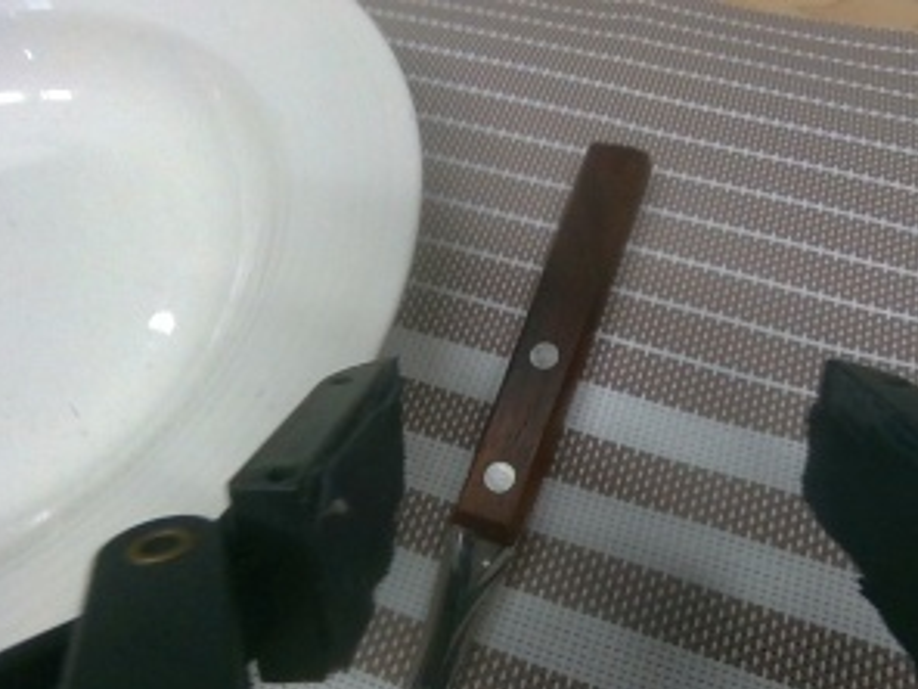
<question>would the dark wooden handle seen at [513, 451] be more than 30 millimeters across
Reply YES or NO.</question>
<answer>NO.</answer>
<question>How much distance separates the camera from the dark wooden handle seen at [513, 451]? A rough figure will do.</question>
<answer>13 centimeters.</answer>
